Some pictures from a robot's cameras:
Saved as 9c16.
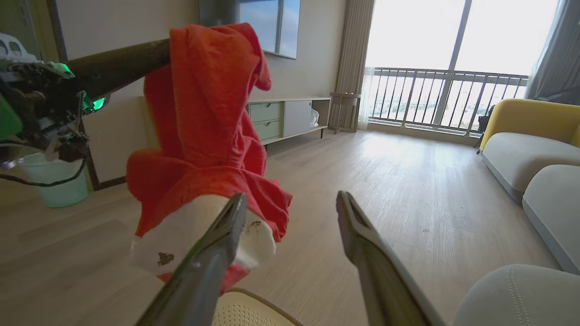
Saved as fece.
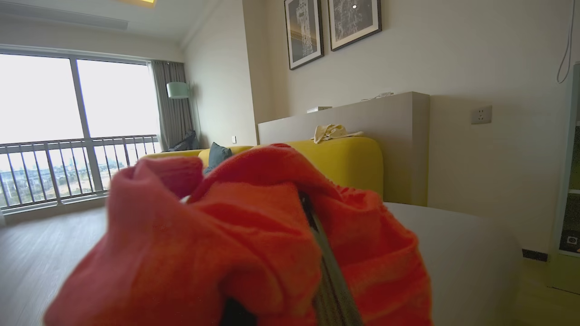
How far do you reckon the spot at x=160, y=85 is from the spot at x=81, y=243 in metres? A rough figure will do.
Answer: 2.2 m
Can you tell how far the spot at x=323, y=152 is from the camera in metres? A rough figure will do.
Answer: 1.1 m
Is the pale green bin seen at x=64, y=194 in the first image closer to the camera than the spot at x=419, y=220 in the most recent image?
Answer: no
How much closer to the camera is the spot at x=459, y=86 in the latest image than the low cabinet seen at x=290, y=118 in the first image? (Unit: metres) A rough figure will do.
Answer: 0.9 m
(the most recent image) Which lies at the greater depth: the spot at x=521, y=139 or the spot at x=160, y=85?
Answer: the spot at x=160, y=85
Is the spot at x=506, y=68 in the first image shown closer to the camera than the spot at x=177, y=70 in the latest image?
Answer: yes
